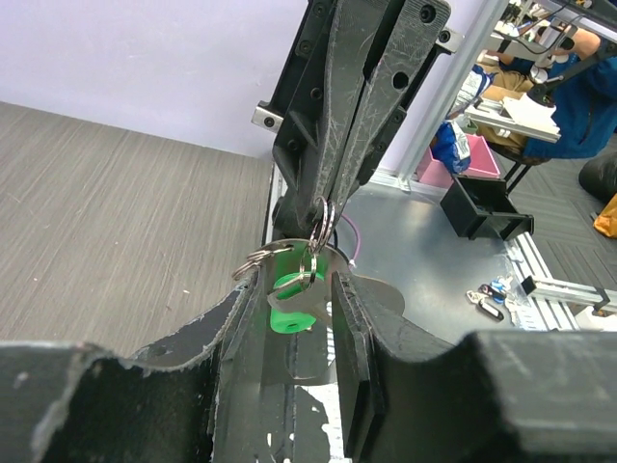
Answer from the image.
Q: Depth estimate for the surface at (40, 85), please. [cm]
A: 72.5 cm.
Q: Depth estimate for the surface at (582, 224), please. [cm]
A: 257.9 cm.
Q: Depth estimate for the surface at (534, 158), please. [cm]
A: 148.2 cm.
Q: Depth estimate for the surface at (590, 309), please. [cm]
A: 71.7 cm.
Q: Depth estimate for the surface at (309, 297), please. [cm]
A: 16.0 cm.
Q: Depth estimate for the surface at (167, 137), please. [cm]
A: 80.5 cm.
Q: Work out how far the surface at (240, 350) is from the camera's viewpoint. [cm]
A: 7.9 cm.
